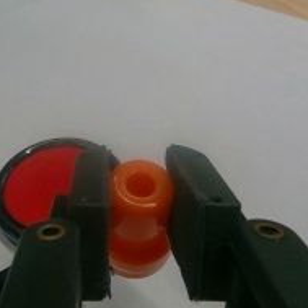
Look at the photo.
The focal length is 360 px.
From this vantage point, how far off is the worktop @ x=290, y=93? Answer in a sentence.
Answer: The distance between the lens and the worktop @ x=290, y=93 is 10.0 inches.
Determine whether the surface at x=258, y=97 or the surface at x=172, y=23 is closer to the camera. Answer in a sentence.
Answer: From the camera's viewpoint, the closer of the surface at x=258, y=97 and the surface at x=172, y=23 is the surface at x=258, y=97.
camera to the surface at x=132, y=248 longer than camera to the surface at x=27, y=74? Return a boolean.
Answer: False
